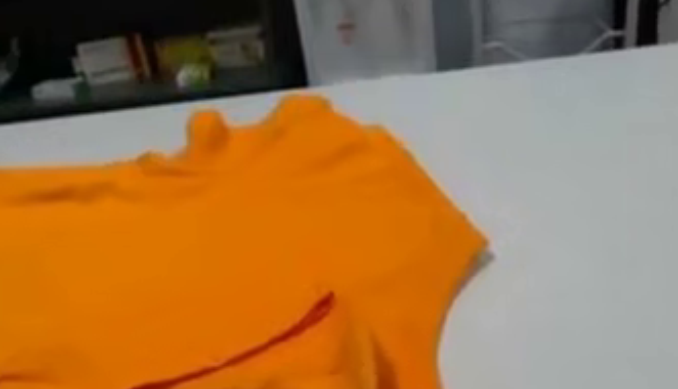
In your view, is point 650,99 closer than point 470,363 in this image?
No

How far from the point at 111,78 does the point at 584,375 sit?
184.5 cm

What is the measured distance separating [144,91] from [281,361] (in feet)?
5.287

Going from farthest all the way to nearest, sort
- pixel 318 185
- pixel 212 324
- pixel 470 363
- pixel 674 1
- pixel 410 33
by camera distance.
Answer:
pixel 674 1 → pixel 410 33 → pixel 318 185 → pixel 212 324 → pixel 470 363

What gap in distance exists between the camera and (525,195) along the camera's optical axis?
0.397 m

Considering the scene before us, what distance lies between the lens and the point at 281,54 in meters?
1.874

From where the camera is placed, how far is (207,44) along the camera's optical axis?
1.868m

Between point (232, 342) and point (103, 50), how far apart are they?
1.751 m

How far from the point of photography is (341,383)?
275 mm

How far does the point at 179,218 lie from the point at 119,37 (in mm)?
1603

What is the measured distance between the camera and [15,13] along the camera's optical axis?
198.6 cm

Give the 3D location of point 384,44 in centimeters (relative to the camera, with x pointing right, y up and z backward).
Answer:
(10.2, 33.7, -158.1)

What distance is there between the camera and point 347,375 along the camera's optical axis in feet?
0.915

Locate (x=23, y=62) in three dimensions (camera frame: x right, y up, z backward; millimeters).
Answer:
(-936, 386, -2047)

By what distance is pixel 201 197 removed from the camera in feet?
1.475

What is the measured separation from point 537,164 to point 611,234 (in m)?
0.087

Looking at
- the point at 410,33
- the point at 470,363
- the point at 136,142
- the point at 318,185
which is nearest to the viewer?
the point at 470,363

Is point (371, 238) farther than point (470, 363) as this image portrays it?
Yes

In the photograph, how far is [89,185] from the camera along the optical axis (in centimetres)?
48.5

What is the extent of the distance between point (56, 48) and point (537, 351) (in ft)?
6.636

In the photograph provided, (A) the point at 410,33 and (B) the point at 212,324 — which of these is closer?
(B) the point at 212,324

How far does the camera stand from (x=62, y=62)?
2.041 meters

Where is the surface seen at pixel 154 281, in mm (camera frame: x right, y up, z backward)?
(-102, -49, -371)
